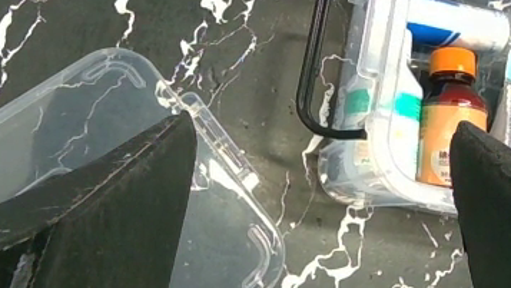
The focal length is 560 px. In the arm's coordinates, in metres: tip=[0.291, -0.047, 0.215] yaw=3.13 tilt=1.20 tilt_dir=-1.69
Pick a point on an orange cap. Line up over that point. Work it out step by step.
Orange cap: pixel (458, 59)
Where the gripper would land: (234, 194)
Offset right in the picture ≈ 0.132 m
Offset up in the picture ≈ 0.084 m
Picture right, in the arm's axes = (cos(yaw), sin(yaw)) = (cos(3.13), sin(3.13)) = (-1.000, 0.012)
Picture up, in the arm's axes = (-sin(yaw), cos(yaw)) = (-0.012, -1.000)
Move = offset right * picture right + offset up * picture up = 0.132 * (-1.000, 0.012) + 0.084 * (-0.012, -1.000) = (-0.133, -0.082) m
Target = tip + move = (0.291, -0.047) + (-0.133, -0.082) = (0.158, -0.129) m
Distance to move = sqrt((-0.133)^2 + (-0.082)^2) = 0.156 m
Already lined up (within 0.02 m)? 0.156 >= 0.02, so no
